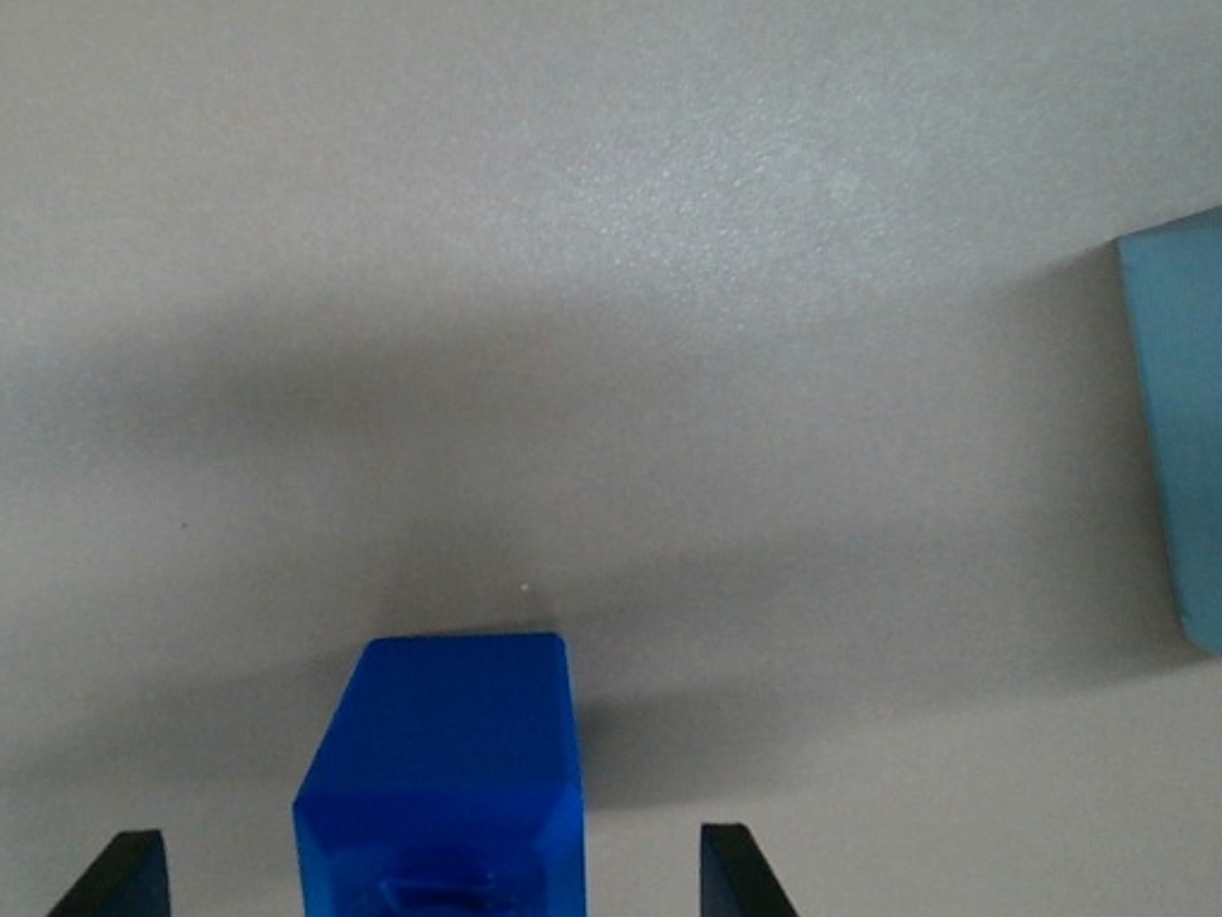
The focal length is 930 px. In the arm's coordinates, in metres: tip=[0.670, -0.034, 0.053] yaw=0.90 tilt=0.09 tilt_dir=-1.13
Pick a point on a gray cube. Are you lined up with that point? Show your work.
Gray cube: at (1201, 433)
Going straight down, the gripper lands at: (442, 823)
Error right in the image: about 0.144 m
Error up in the image: about 0.058 m
Image right, in the arm's axes = (cos(yaw), sin(yaw)) = (cos(0.90), sin(0.90)) = (0.622, 0.783)
Image up, in the arm's axes = (-sin(yaw), cos(yaw)) = (-0.783, 0.622)
Move = error right * image right + error up * image up = 0.144 * (0.622, 0.783) + 0.058 * (-0.783, 0.622) = (0.044, 0.149) m
Target = tip + move = (0.670, -0.034) + (0.044, 0.149) = (0.714, 0.115) m
Distance to move = sqrt(0.044^2 + 0.149^2) = 0.155 m
Lined up (within 0.02 m)? 0.155 >= 0.02, so no
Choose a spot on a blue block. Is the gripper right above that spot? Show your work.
Blue block: at (442, 853)
Going straight down, the gripper lands at: (442, 823)
Error right in the image: about 0.002 m
Error up in the image: about 0.003 m
Image right, in the arm's axes = (cos(yaw), sin(yaw)) = (cos(0.90), sin(0.90)) = (0.622, 0.783)
Image up, in the arm's axes = (-sin(yaw), cos(yaw)) = (-0.783, 0.622)
Move = error right * image right + error up * image up = 0.002 * (0.622, 0.783) + 0.003 * (-0.783, 0.622) = (-0.001, 0.003) m
Target = tip + move = (0.670, -0.034) + (-0.001, 0.003) = (0.669, -0.031) m
Distance to move = sqrt((-0.001)^2 + 0.003^2) = 0.003 m
Lined up (within 0.02 m)? 0.003 < 0.02, so yes
